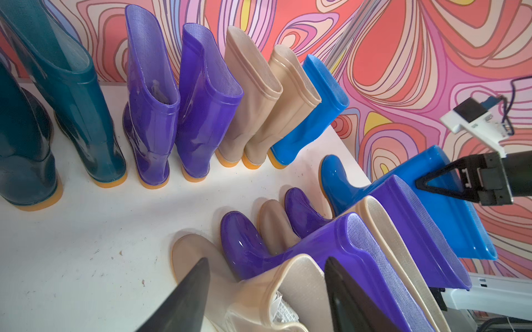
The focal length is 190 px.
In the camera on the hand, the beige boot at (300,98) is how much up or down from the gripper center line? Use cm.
up 3.0

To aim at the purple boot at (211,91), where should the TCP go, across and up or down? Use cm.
left 7.3 / up 5.6

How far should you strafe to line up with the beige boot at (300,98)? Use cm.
right 6.5

